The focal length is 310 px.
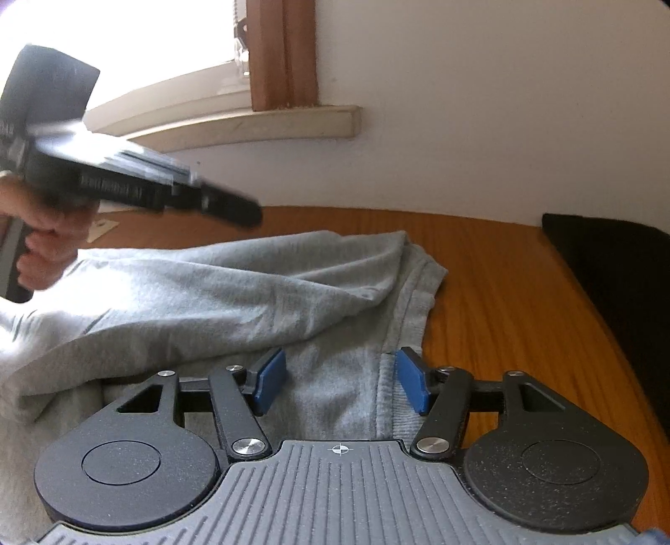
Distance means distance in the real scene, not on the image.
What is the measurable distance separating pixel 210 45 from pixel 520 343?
546 mm

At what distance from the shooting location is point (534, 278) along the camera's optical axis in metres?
0.233

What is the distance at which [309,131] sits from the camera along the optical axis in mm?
276

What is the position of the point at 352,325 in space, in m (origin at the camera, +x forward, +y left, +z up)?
(0.193, -0.009, -0.029)

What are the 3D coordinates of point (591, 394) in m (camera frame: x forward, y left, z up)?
(0.137, -0.158, -0.073)

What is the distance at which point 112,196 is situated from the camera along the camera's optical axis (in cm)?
10.9

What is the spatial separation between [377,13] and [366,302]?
0.273 metres

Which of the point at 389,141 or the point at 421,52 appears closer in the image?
the point at 421,52

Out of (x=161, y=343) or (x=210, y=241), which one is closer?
(x=161, y=343)

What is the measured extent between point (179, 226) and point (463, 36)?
0.374 meters

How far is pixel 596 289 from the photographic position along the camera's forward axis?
206 millimetres

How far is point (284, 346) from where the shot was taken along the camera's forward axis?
0.581 ft

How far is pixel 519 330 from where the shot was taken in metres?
0.187

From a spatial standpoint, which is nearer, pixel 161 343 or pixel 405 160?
pixel 161 343

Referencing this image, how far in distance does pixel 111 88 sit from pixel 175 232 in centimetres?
39.4

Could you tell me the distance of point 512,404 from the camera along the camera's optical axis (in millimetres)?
66

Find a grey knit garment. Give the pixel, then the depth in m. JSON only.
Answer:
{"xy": [252, 294], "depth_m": 0.192}

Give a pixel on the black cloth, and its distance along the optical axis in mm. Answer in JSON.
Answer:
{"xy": [606, 260], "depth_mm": 224}

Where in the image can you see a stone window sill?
(252,126)

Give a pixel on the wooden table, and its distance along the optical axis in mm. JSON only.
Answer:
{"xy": [503, 273], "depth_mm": 240}

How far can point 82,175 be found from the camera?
9.7 centimetres
